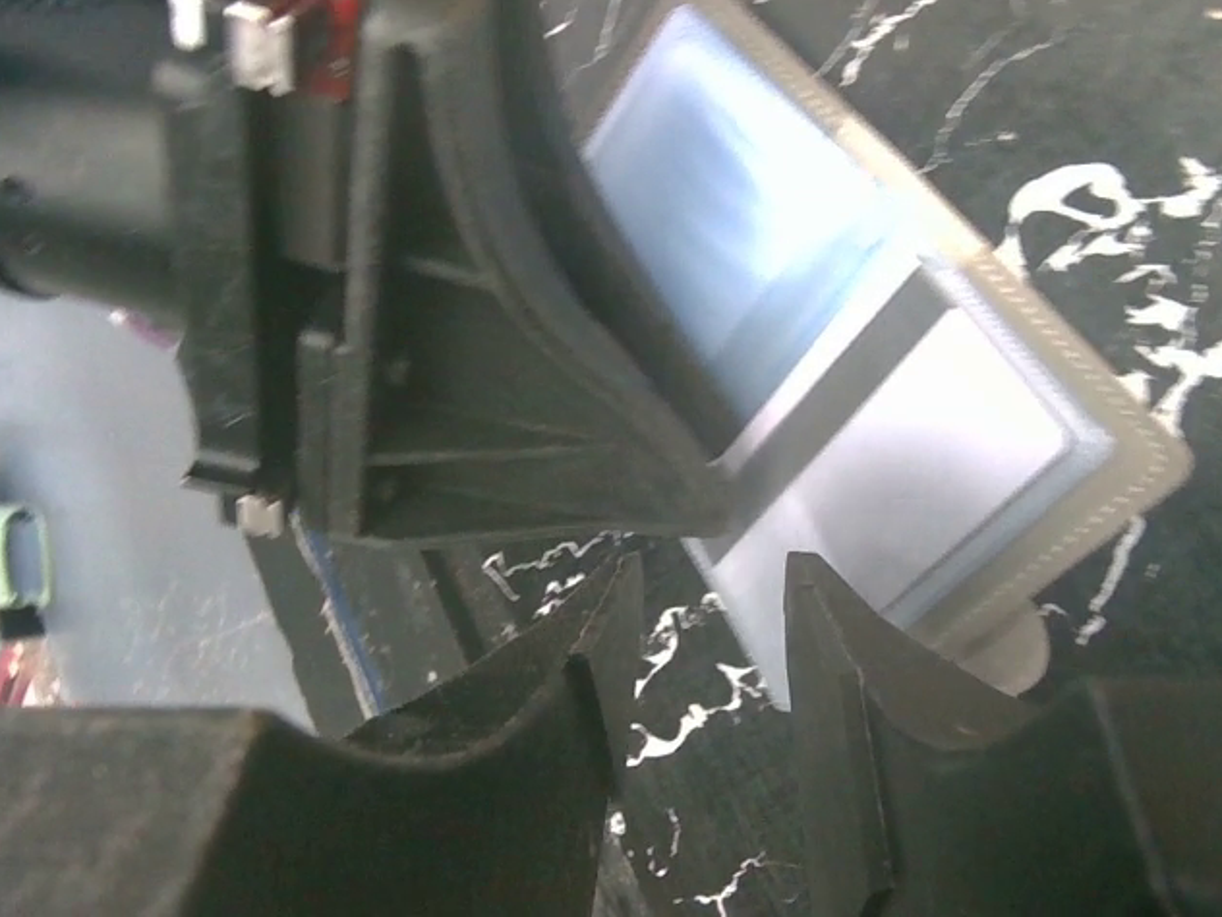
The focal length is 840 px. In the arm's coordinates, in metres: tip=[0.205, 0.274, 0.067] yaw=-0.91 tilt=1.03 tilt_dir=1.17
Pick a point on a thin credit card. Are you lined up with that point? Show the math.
Thin credit card: pixel (946, 457)
Where the gripper would land, going straight down: (835, 543)
Error right in the picture ≈ 0.026 m
Error up in the picture ≈ 0.019 m
Picture right, in the arm's axes = (cos(yaw), sin(yaw)) = (cos(-0.91), sin(-0.91)) = (0.614, -0.790)
Picture up, in the arm's axes = (-sin(yaw), cos(yaw)) = (0.790, 0.614)
Move = error right * picture right + error up * picture up = 0.026 * (0.614, -0.790) + 0.019 * (0.790, 0.614) = (0.031, -0.009) m
Goal = tip + move = (0.205, 0.274) + (0.031, -0.009) = (0.236, 0.265) m
Length of the move = sqrt(0.031^2 + (-0.009)^2) = 0.032 m
Lined up (within 0.02 m)? 0.032 >= 0.02, so no
